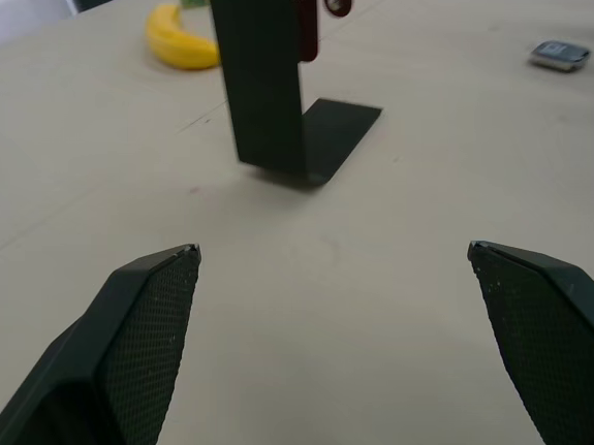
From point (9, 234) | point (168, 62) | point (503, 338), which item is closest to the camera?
point (503, 338)

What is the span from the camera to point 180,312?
9.0 cm

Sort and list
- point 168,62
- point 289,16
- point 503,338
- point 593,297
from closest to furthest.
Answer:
1. point 593,297
2. point 503,338
3. point 289,16
4. point 168,62

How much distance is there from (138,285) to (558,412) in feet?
0.251

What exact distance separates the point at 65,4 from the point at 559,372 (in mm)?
918

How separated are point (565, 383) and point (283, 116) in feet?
0.622

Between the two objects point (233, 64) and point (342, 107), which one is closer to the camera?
point (233, 64)

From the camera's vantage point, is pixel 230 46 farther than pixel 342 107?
No

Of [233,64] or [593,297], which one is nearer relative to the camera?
[593,297]

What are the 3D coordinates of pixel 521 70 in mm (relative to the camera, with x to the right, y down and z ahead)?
(185, -125, 326)

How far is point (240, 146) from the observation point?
257mm

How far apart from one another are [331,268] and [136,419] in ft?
0.504

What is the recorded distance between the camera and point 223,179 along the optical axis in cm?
28.3

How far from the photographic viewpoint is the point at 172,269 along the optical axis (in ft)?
0.282

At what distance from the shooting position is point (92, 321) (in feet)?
0.209

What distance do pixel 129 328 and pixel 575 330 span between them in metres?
0.071

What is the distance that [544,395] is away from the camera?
73 millimetres

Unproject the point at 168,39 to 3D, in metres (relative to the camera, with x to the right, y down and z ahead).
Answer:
(-0.128, -0.183, 0.404)

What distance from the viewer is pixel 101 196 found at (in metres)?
0.293

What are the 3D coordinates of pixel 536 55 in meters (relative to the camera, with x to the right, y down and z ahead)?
(0.197, -0.137, 0.324)

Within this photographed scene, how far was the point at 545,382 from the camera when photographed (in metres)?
0.072

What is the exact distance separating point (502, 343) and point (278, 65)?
0.557ft

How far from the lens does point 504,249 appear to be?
0.291 ft
